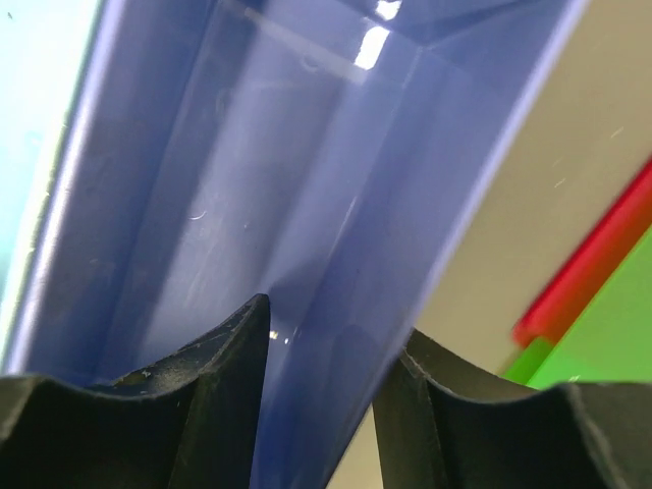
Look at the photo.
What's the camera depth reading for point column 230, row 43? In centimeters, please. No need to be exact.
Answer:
13 centimeters.
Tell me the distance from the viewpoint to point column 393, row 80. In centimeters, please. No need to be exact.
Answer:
14 centimeters.
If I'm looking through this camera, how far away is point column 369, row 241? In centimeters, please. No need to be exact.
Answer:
13 centimeters.
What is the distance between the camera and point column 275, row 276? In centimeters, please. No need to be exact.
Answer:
15 centimeters.
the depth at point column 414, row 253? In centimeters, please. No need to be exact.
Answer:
10 centimeters.
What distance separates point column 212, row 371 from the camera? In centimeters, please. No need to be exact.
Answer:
8 centimeters.
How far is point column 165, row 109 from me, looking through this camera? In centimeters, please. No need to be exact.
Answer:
13 centimeters.
